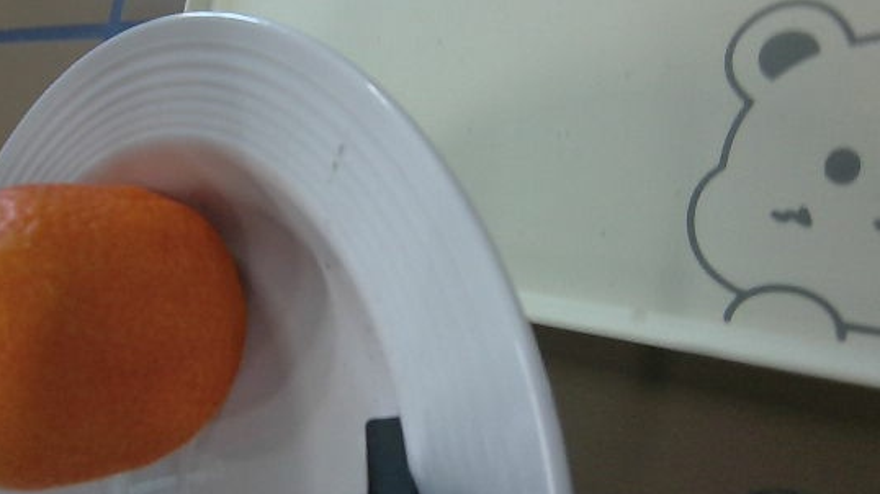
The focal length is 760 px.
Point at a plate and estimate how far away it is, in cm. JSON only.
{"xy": [383, 303], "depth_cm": 12.2}
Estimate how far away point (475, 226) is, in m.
0.11
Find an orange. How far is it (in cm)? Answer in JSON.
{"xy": [71, 314], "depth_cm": 15.3}
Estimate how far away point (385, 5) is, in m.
0.33
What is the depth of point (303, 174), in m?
0.13
